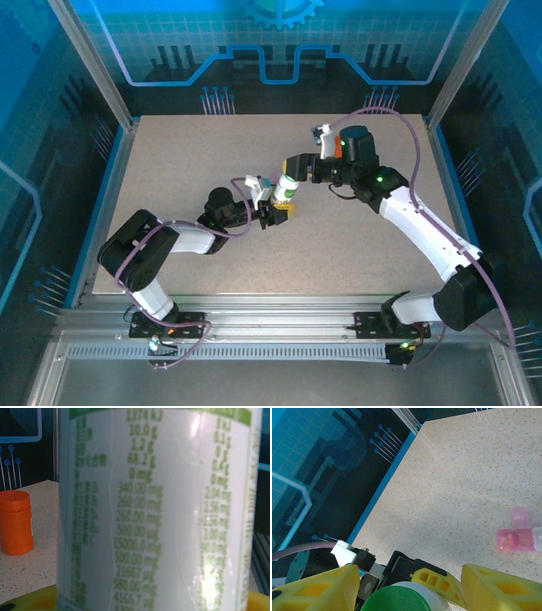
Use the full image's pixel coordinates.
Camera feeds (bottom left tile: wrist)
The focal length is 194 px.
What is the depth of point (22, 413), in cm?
55.3
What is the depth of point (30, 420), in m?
0.583
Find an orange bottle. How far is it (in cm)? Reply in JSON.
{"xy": [14, 523], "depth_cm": 32.4}
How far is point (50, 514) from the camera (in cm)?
50.5
